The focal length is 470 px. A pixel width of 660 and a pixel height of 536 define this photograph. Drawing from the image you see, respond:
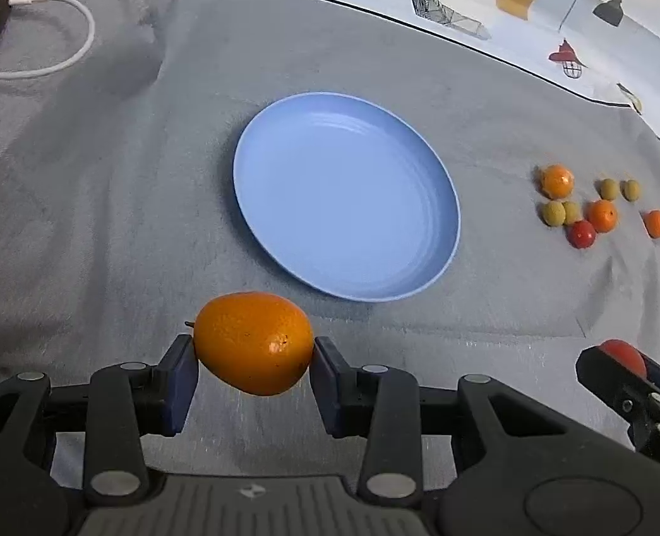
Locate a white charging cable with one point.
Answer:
(36, 73)

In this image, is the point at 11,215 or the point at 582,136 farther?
the point at 582,136

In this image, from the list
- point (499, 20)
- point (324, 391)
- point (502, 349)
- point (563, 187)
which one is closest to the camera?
point (324, 391)

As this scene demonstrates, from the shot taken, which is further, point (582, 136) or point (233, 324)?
point (582, 136)

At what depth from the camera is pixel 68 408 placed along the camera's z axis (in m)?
0.091

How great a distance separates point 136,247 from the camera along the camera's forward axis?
11.97 inches

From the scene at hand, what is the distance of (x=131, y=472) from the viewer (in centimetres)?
6.0

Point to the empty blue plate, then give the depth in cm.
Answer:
[346,197], 37.2 cm

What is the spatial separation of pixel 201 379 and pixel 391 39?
0.418 metres

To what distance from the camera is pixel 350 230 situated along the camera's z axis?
36.2 centimetres

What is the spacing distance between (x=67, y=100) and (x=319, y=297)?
21.2cm

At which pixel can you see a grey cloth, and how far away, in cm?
(81, 222), 25.6 cm

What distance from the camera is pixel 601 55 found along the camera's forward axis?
0.615m

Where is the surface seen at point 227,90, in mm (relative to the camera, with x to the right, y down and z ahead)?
(-88, -157, 387)

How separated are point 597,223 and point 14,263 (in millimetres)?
528

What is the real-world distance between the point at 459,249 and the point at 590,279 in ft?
0.545

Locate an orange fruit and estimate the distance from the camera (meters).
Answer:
(252, 343), 0.136 meters

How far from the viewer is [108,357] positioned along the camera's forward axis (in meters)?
0.270

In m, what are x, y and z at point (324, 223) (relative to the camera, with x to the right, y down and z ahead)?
(-0.004, -0.033, 0.356)

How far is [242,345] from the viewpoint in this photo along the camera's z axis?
0.136 meters

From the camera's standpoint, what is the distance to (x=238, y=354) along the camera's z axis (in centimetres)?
13.6
